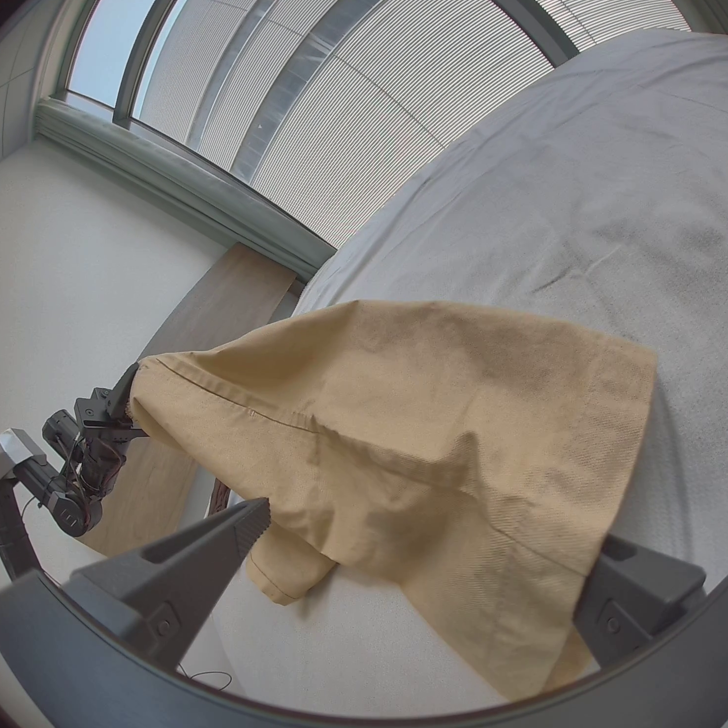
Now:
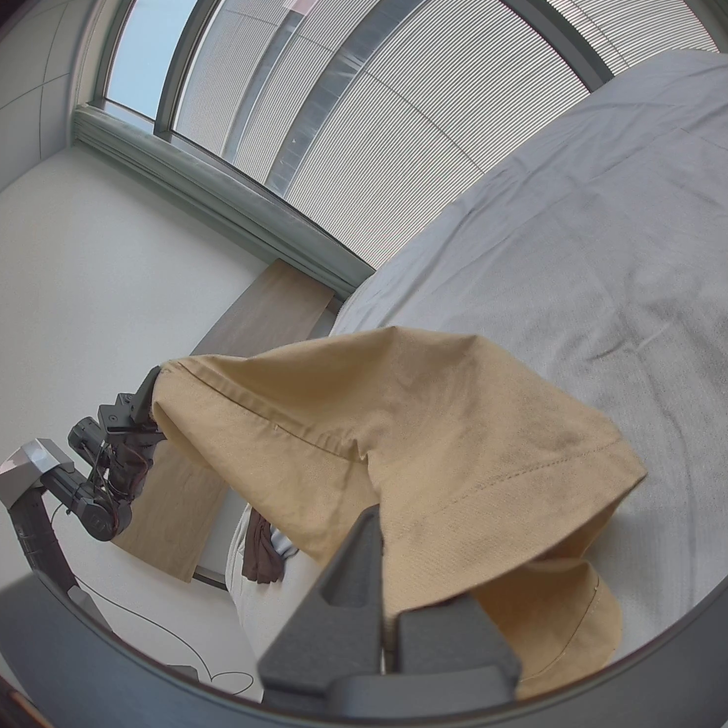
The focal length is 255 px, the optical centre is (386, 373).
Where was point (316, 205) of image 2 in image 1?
[276, 185]
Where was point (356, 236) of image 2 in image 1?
[318, 216]
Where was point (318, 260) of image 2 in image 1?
[279, 242]
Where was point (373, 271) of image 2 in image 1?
[335, 251]
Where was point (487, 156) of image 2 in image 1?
[449, 133]
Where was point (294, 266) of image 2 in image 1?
[254, 249]
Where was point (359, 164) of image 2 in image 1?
[319, 142]
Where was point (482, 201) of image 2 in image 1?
[439, 171]
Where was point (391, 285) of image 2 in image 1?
[349, 260]
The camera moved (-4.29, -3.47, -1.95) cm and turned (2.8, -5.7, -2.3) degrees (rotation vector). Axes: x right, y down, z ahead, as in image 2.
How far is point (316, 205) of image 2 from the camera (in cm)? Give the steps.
Match in image 1: (276, 185)
Lens distortion: too large to triangulate
Depth ≈ 115.6 cm
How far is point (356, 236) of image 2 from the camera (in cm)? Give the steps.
Match in image 1: (318, 216)
Lens distortion: too large to triangulate
Depth ≈ 124.9 cm
